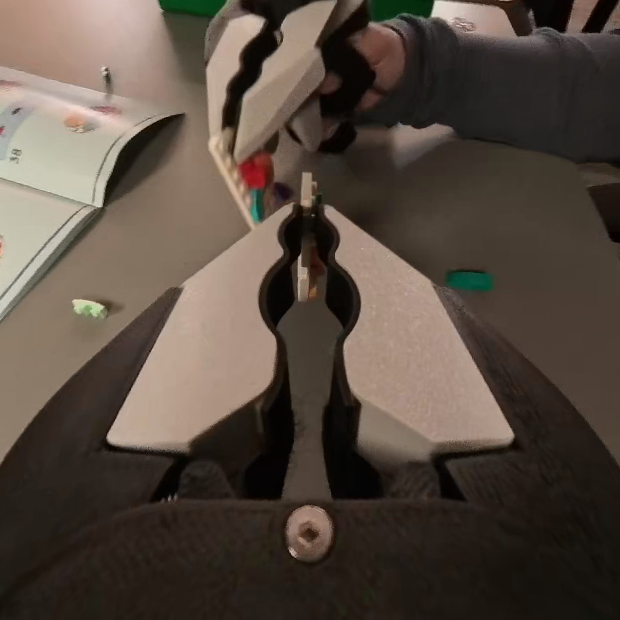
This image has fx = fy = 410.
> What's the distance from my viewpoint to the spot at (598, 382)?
Approximately 22.4 centimeters.
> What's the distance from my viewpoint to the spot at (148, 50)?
Approximately 36.0 centimeters.
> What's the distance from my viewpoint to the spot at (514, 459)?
Approximately 6.6 centimeters.
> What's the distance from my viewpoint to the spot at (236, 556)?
Approximately 5.3 centimeters.
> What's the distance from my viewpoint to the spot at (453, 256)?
Approximately 26.1 centimeters.
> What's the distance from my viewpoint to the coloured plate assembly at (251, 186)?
Approximately 18.3 centimeters.
